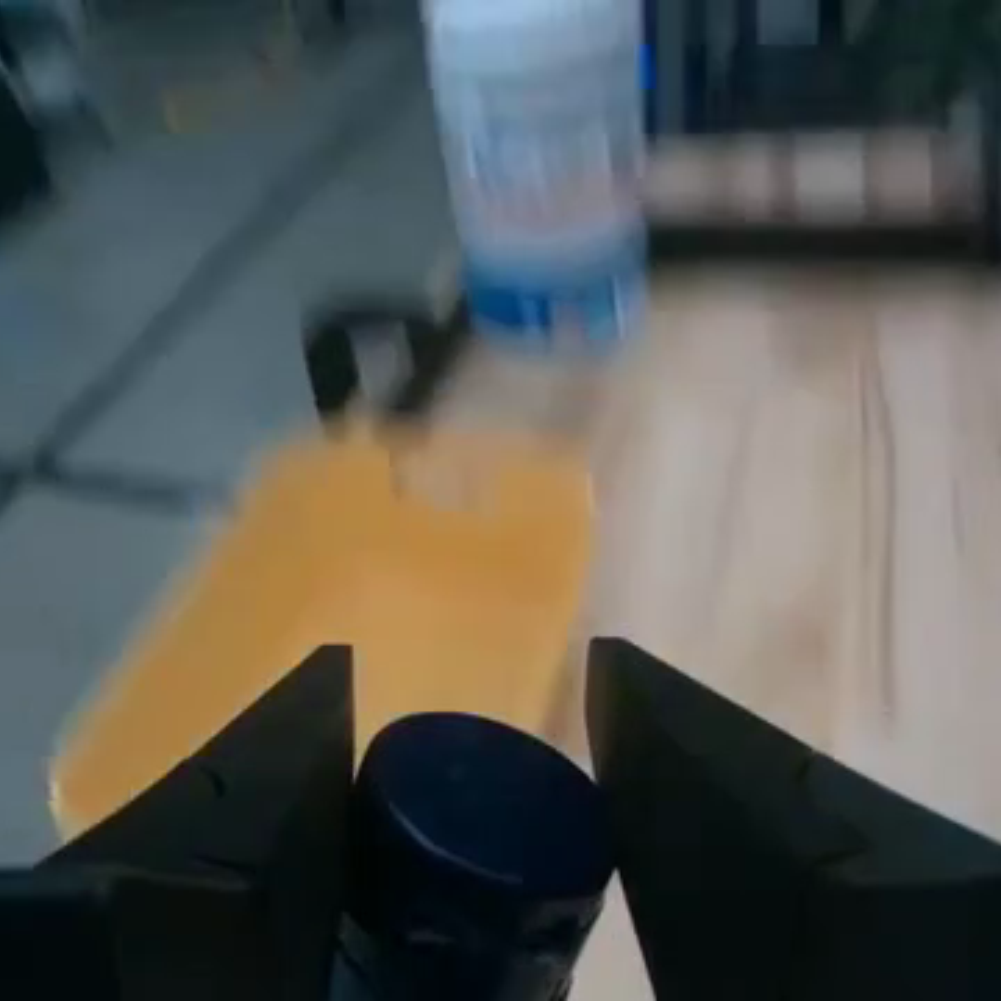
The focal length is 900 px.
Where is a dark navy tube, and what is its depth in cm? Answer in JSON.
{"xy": [471, 838], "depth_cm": 8.4}
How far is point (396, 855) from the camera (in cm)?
8.4
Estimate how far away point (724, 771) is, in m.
0.072
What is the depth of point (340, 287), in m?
2.570
